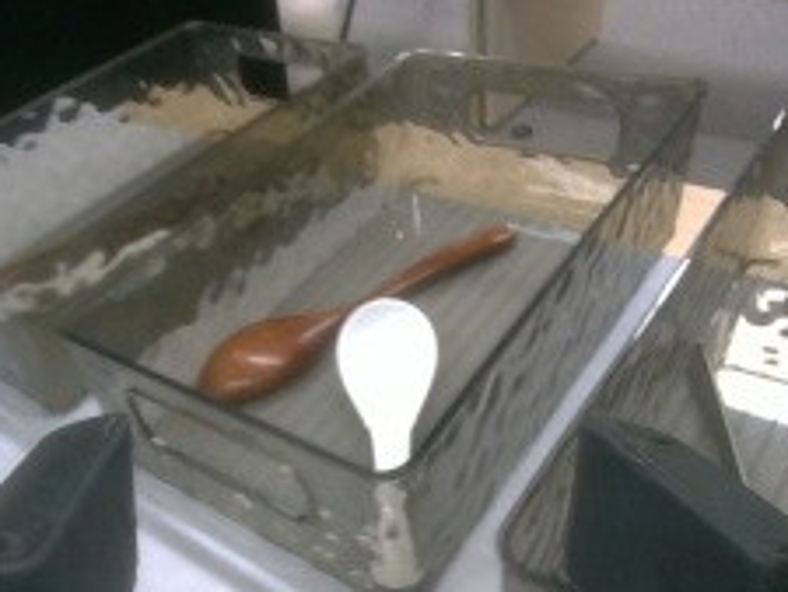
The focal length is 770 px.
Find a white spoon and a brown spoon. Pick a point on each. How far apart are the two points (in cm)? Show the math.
White spoon: at (390, 341), depth ≈ 33.0 cm
Brown spoon: at (271, 352), depth ≈ 34.6 cm
Difference in the image plane ≈ 5.2 cm
Depth difference = 34.6 − 33.0 = 1.6 cm
Total distance = √(difference in the image plane² + depth difference²) = √(5.2² + 1.6²) = 5.4 cm
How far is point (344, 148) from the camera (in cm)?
39.8
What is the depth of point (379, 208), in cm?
44.0
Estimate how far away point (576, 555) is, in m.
0.100
